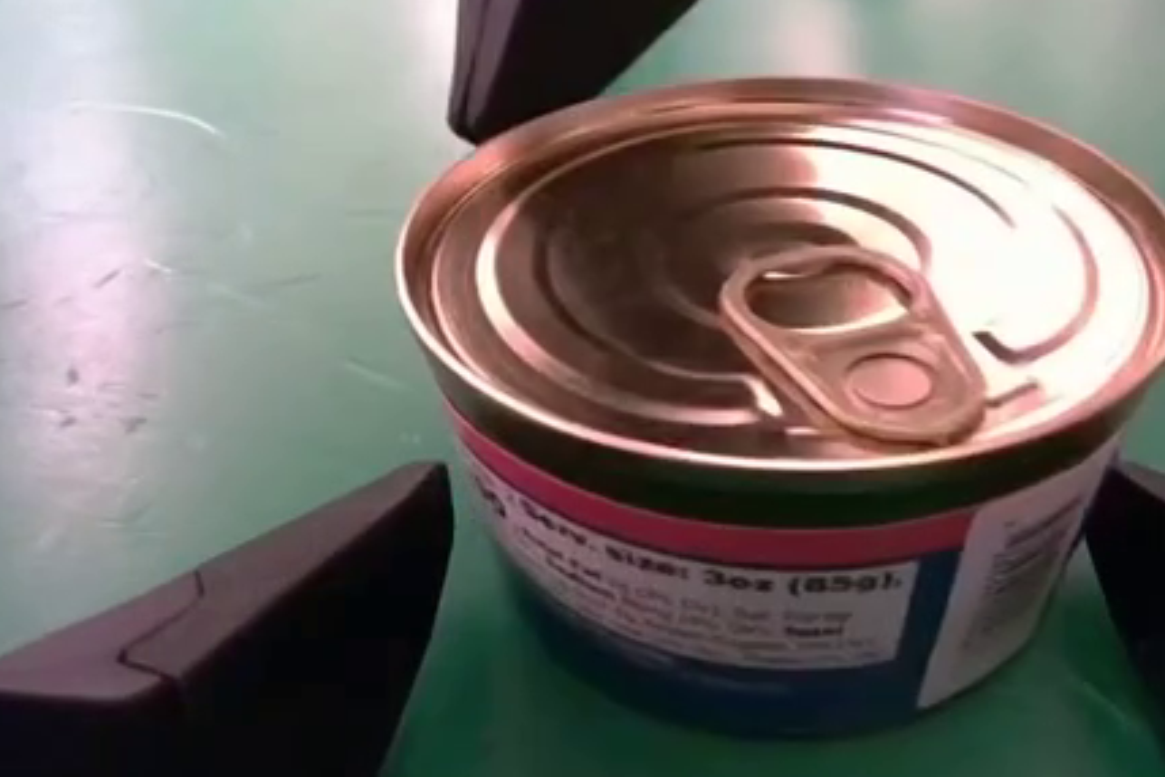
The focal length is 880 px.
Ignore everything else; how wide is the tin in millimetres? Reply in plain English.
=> roughly 61 mm
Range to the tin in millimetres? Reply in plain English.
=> Around 88 mm.
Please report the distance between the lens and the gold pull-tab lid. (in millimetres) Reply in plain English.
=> Close to 79 mm.
